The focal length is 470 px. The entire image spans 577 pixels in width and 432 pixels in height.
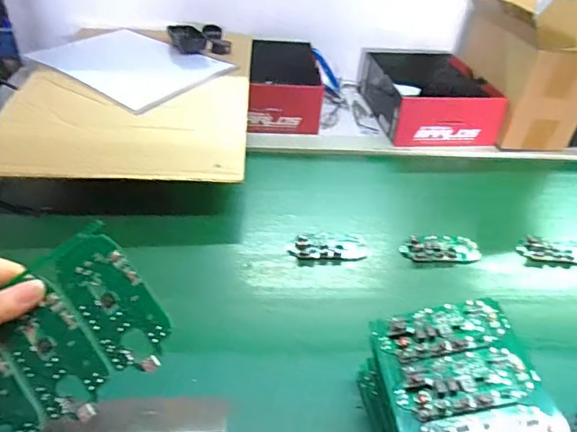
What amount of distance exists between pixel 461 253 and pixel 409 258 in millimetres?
70

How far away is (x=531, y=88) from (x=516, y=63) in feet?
0.162

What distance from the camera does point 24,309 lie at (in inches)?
12.45

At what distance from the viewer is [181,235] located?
0.688 metres

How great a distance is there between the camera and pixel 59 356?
320 mm

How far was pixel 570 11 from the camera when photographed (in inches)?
33.15

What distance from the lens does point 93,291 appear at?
330 mm

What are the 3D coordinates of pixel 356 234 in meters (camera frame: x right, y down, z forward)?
(0.092, 0.025, 0.637)

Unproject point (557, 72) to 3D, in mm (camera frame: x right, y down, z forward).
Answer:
(421, -225, 737)

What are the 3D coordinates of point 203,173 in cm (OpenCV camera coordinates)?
(-11.3, -5.6, 63.5)

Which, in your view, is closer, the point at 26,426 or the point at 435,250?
the point at 26,426

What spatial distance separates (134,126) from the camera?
66.6 cm

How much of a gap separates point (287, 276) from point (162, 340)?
10.31 inches

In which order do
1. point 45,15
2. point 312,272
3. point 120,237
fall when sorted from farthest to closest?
point 45,15, point 120,237, point 312,272

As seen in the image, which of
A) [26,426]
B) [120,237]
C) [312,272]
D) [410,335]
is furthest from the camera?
[120,237]

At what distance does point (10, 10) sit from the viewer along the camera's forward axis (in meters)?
0.919

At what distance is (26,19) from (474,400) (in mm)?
1023

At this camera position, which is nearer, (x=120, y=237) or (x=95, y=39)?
(x=120, y=237)

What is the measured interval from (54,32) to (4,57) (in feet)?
0.359

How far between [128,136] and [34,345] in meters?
0.392

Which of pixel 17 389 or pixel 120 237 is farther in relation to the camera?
pixel 120 237

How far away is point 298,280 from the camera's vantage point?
571mm

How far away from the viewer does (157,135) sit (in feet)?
2.162
